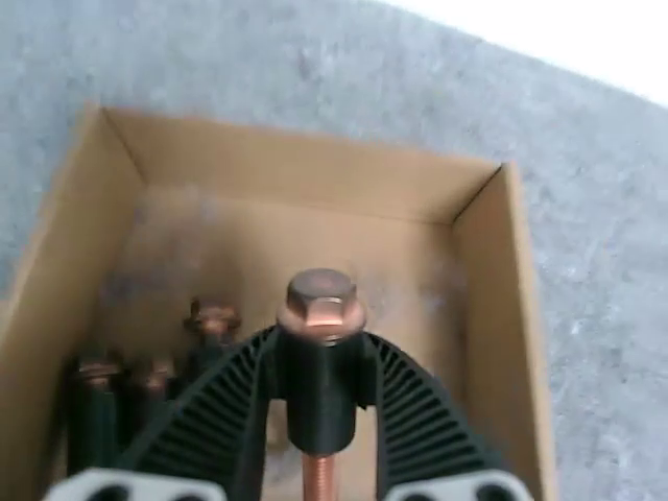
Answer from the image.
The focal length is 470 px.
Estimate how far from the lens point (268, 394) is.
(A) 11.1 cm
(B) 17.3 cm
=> A
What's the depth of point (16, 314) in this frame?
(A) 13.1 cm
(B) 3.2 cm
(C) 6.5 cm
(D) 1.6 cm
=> A
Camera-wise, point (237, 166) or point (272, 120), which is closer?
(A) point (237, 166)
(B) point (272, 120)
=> A
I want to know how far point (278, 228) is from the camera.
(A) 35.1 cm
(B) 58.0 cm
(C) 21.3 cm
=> C
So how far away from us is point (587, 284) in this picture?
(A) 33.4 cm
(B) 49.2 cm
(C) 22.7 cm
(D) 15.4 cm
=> C
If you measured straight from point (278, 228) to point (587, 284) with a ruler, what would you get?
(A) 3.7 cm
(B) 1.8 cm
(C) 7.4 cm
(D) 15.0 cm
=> D
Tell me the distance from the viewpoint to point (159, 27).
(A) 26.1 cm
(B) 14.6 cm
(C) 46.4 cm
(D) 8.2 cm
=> A
